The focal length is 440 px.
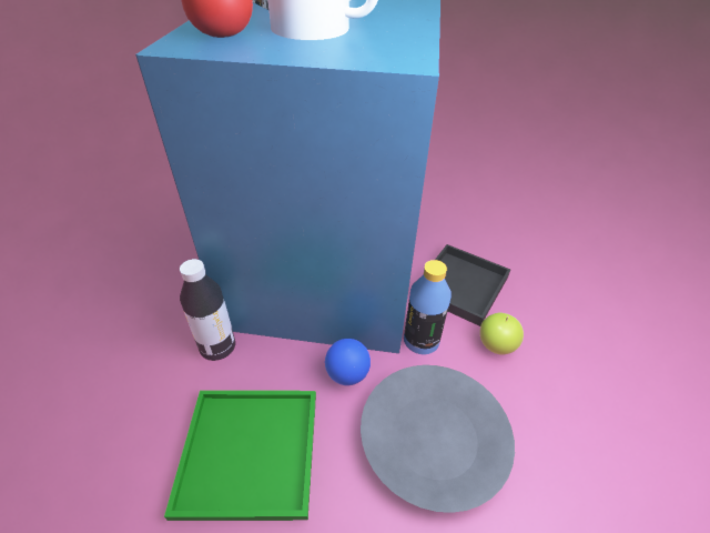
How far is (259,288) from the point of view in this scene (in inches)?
24.90

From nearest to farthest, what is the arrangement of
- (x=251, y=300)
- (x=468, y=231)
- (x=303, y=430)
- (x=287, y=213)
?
(x=287, y=213)
(x=303, y=430)
(x=251, y=300)
(x=468, y=231)

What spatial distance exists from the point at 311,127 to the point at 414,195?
0.439 feet

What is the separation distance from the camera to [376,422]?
23.23 inches

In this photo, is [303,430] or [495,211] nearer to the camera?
[303,430]

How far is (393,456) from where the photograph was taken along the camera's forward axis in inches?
22.17

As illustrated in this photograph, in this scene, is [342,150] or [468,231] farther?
[468,231]

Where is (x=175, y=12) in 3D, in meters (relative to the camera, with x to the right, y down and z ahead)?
(-0.866, -1.225, 2.120)

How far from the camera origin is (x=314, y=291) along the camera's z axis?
620 mm

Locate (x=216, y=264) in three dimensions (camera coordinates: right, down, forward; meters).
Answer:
(-0.193, -0.002, 0.612)

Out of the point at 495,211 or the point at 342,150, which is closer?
the point at 342,150

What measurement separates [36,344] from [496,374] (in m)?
0.718

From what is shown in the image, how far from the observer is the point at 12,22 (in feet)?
6.424

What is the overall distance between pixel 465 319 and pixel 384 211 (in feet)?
1.039

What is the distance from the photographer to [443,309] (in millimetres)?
622

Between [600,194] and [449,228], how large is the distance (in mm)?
397

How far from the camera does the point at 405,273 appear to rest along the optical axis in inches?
22.46

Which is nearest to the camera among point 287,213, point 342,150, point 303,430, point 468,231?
point 342,150

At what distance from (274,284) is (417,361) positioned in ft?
0.819

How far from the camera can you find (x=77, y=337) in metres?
0.703

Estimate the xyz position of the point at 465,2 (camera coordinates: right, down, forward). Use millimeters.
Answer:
(592, -1414, 2353)

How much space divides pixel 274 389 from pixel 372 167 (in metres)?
0.358

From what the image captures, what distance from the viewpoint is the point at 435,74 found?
0.401m
